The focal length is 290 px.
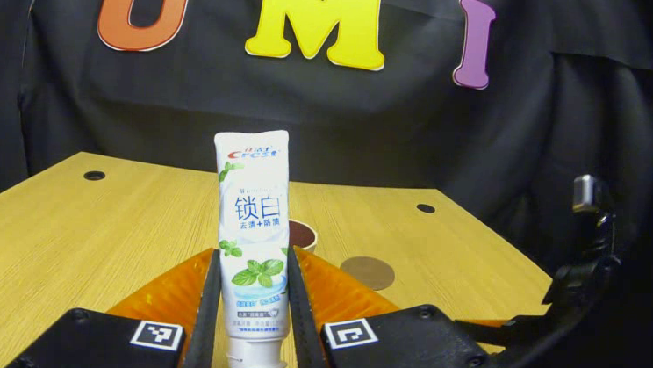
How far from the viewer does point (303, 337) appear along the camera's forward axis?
0.076m

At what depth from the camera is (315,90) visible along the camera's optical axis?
0.642 meters

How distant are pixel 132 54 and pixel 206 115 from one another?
282 mm

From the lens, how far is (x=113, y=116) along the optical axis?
56.5 cm

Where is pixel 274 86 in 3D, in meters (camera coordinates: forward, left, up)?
(0.633, 0.121, 0.268)

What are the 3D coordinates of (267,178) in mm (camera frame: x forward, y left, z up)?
(124, 26, 2)

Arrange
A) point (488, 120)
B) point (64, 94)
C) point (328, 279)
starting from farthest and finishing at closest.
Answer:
point (488, 120) > point (64, 94) > point (328, 279)

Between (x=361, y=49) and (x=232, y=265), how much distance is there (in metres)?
0.660

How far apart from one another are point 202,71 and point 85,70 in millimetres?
347

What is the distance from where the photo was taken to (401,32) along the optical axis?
597 millimetres

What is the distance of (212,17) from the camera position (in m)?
0.530

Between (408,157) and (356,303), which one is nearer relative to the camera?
(356,303)

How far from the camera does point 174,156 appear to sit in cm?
67.0

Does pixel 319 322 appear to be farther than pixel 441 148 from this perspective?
No

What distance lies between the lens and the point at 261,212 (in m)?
0.121

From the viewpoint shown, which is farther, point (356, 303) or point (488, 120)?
point (488, 120)

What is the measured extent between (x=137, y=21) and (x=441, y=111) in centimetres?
86.7

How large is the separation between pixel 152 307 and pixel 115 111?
0.738 metres

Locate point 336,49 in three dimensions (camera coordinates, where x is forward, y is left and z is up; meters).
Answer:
(0.610, -0.040, 0.362)

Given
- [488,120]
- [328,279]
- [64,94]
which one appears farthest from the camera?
[488,120]

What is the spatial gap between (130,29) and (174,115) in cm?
30.2

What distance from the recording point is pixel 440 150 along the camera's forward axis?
2.543 ft

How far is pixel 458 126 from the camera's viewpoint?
748 mm
